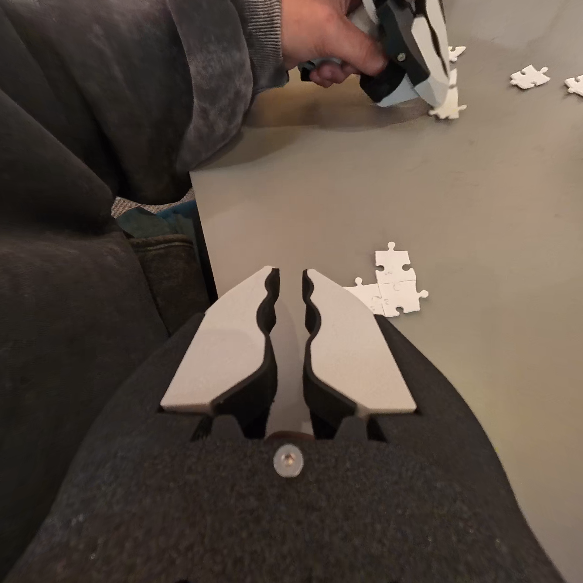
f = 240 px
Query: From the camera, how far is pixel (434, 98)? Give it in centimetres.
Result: I'd estimate 23.5 centimetres.
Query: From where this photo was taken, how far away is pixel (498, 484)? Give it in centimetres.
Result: Roughly 5.0 centimetres.
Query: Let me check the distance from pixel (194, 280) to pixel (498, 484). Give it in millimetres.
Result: It's about 295 millimetres.
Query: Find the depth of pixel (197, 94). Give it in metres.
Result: That's 0.222 metres.
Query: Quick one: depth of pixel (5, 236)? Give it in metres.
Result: It's 0.161 metres away.
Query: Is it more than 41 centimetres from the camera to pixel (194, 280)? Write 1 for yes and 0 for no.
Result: 0
